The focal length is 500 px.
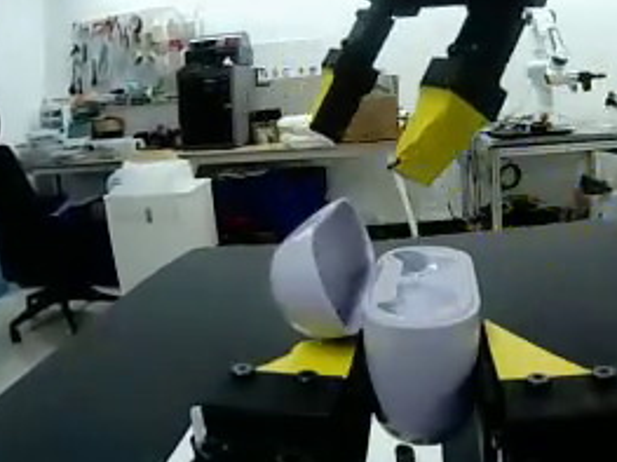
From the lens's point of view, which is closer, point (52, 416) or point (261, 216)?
point (52, 416)

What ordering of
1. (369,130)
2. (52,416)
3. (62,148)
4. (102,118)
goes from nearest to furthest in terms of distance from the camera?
(52,416) < (369,130) < (62,148) < (102,118)

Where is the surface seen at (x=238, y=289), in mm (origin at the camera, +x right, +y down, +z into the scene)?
(-84, 70, 579)

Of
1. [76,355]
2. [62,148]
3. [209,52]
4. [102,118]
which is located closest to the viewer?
[76,355]

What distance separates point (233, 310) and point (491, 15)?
1.365 feet

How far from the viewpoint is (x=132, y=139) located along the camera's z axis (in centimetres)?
304.9

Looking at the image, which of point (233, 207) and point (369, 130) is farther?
point (233, 207)

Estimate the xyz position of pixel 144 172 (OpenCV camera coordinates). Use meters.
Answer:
(-0.783, -0.244, 2.245)

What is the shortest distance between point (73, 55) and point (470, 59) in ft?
12.833

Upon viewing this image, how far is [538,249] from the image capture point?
58.8cm

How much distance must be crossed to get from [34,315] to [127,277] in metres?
0.626

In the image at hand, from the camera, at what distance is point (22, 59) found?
313.4cm

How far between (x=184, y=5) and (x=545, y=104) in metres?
2.471

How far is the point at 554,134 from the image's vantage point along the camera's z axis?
6.799 ft

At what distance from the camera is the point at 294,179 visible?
2.844m

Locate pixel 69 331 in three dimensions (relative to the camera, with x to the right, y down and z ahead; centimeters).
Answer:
(-122.3, 54.2, 226.8)

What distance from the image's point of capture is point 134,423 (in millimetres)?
326

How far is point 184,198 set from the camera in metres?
2.197

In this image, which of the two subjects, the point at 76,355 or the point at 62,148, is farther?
the point at 62,148

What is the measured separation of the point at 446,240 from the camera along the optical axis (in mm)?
674

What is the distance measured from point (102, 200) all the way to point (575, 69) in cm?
287.2

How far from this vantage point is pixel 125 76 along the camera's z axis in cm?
328.0

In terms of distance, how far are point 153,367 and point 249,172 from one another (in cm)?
256.9
